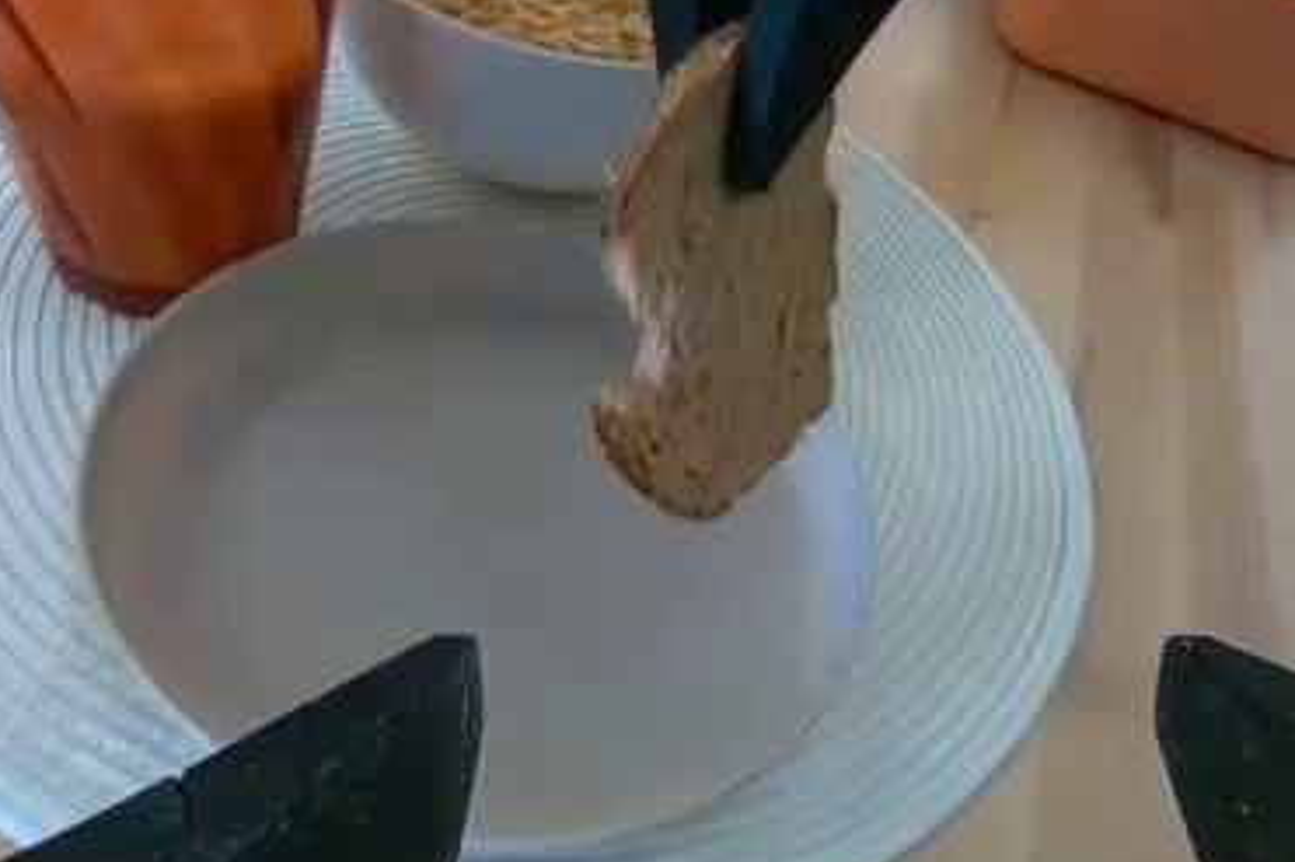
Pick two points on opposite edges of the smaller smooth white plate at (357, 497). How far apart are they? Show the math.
Real size ≈ 17.7 cm
Opposite edges: (172, 312), (760, 767)
Apparent size = √((760 − 172)² + (767 − 312)²) = 743 px
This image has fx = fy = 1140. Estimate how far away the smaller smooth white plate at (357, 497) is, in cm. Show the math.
Depth = focal length × real size / apparent size = 1140 × 17.7 / 743 = 27.2 cm
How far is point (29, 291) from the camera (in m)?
0.293
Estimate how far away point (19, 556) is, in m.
0.246
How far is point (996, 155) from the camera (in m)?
0.479
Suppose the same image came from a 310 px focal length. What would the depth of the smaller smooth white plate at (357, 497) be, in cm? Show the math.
Depth = focal length × real size / apparent size = 310 × 17.7 / 743 = 7.4 cm
